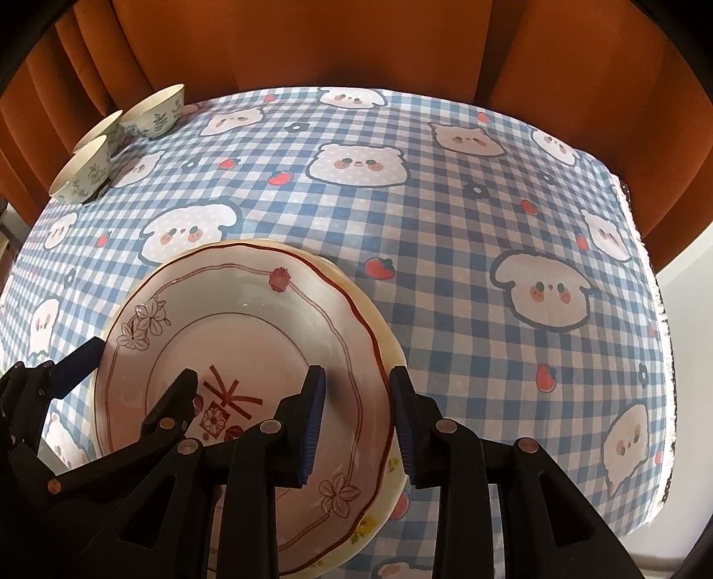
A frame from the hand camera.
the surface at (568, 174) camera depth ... 28.8 cm
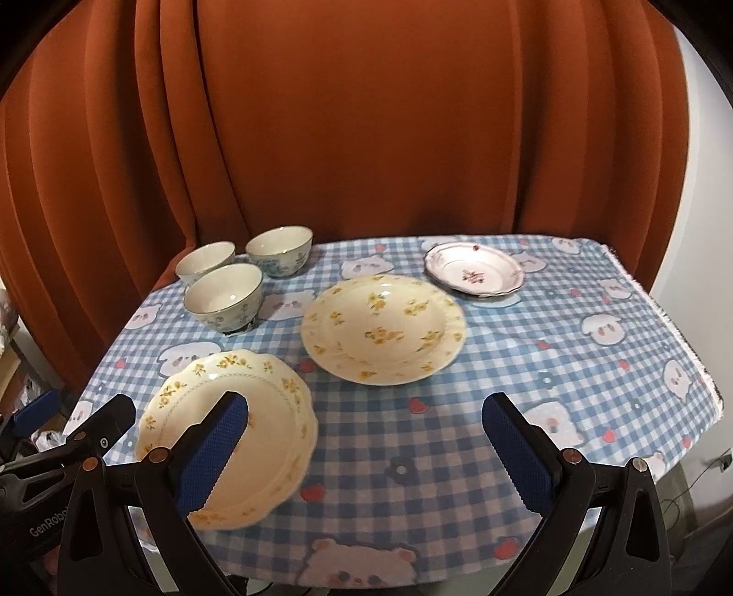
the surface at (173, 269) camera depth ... 52.9 cm
